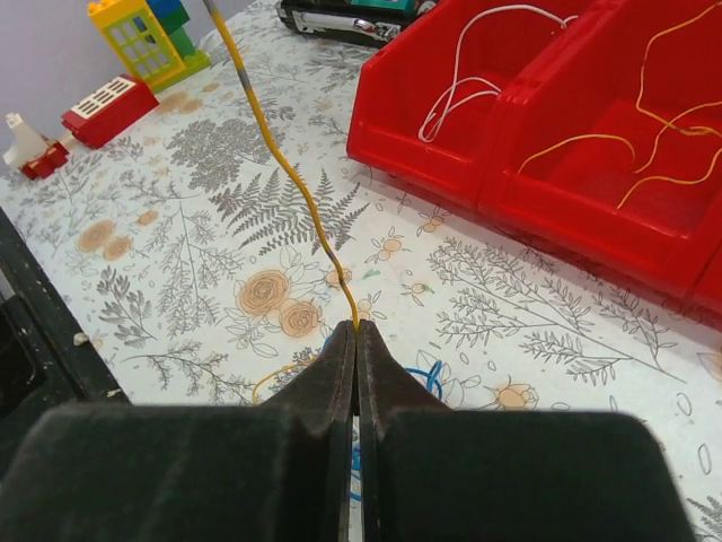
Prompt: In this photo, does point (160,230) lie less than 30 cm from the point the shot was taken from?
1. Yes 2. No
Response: 2

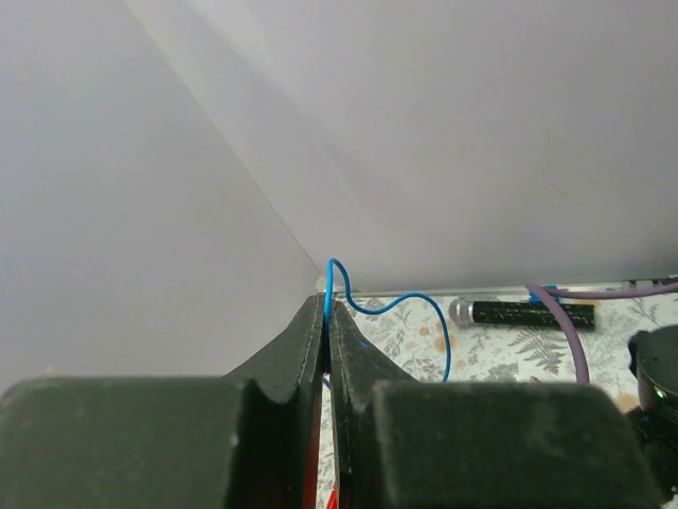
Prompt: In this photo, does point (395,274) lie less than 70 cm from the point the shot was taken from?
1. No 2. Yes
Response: 1

